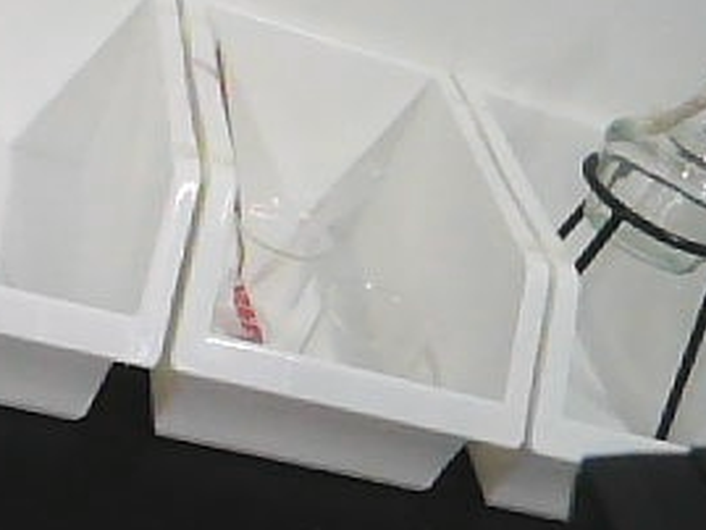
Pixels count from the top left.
- Can you tell if the point at (515, 394) is more than 84 cm away from the camera? (yes/no)
- no
- Does the camera see the point at (137, 337) from a shorter distance than the point at (353, 216)? (yes/no)
- yes
- Checking: how far is the point at (6, 101) from my camera right now?
- approximately 64.5 cm
- What's the z-distance of the point at (250, 515) from the camera?
- approximately 52.1 cm
- Guess how far the point at (384, 111) is from the lens.
- approximately 69.2 cm
- Work out how far the point at (384, 111) is from the point at (515, 394).
- approximately 21.0 cm
